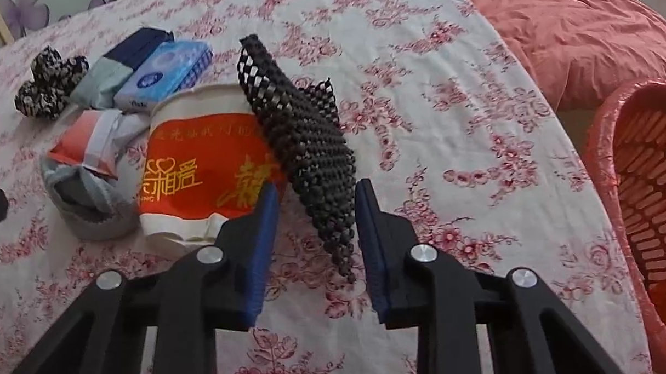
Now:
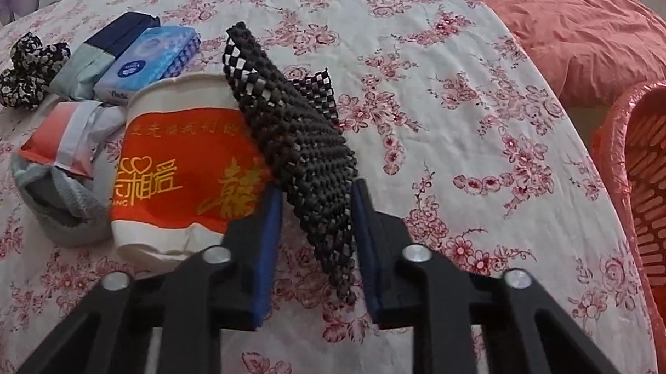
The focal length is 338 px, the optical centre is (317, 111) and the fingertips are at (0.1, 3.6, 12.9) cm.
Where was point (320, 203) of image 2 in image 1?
[323, 191]
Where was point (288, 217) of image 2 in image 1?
[294, 208]
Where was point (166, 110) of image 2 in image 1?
[187, 117]
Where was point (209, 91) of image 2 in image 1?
[224, 98]
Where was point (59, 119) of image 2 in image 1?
[83, 126]
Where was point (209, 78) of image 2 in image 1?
[223, 87]
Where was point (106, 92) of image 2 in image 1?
[126, 101]
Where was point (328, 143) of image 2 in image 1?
[330, 142]
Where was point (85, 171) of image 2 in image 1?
[110, 172]
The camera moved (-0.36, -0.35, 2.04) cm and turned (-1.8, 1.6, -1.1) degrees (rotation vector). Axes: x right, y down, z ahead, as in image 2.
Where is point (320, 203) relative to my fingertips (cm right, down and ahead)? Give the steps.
Same point in image 1: (323, 191)
Lens distortion: small
Without the rotation = (323, 191) rotated by (1.8, -1.6, 1.1) degrees = (312, 180)
Parallax in y = 180 - 203 = -23 px
Pixels from centre = 180 - 111 = 69 px
Depth = (focal length * move down - pixels from centre * move ahead) / parallax = (338 * (-0.35) - 69 * 2.04) / (-23) = (-118.3 - 140.76) / (-23) = -259.06 / (-23) = 11.3 cm
Right of the camera = (x - centre x) * depth / focal length = (320 - 317) * 11.3 / 338 = 0.1 cm
Down from the camera = (y - centre y) * depth / focal length = (203 - 111) * 11.3 / 338 = 3.1 cm
From the fingertips = (right, down, depth) - fingertips = (0.1, 3.1, 11.3) - (0.1, 3.6, 12.9) = (0.0, -0.5, -1.6) cm
Is that point where the fingertips would close? yes
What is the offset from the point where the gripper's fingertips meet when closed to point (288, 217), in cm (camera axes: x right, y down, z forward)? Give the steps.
Same point in image 1: (294, 208)
Lens distortion: small
Without the rotation = (294, 208) rotated by (1.8, -1.6, 1.1) degrees = (283, 196)
Parallax in y = 196 - 217 = -21 px
Pixels from centre = 196 - 111 = 85 px
Depth = (focal length * move down - pixels from centre * move ahead) / parallax = (338 * (-0.35) - 85 * 2.04) / (-21) = (-118.3 - 173.4) / (-21) = -291.7 / (-21) = 13.9 cm
Right of the camera = (x - centre x) * depth / focal length = (288 - 317) * 13.9 / 338 = -1.2 cm
Down from the camera = (y - centre y) * depth / focal length = (217 - 111) * 13.9 / 338 = 4.4 cm
From the fingertips = (right, down, depth) - fingertips = (-1.2, 4.4, 13.9) - (0.1, 3.6, 12.9) = (-1.3, 0.8, 1.0) cm
Is that point where the fingertips would close? maybe
